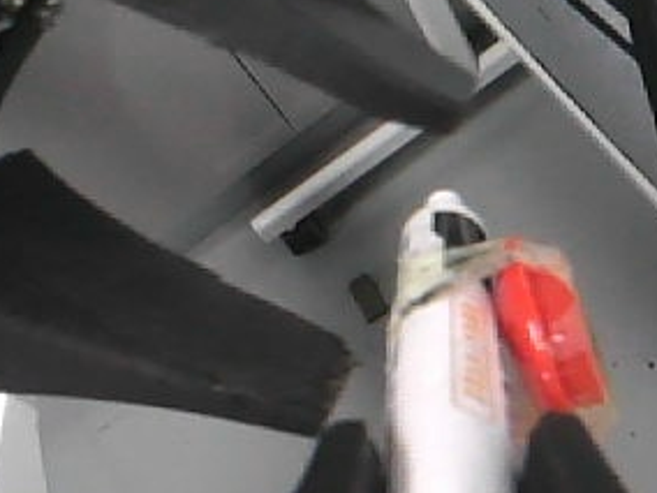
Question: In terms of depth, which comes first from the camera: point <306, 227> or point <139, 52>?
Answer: point <139, 52>

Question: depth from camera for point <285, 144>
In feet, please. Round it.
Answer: about 4 feet

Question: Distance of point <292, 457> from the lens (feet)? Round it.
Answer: about 4 feet

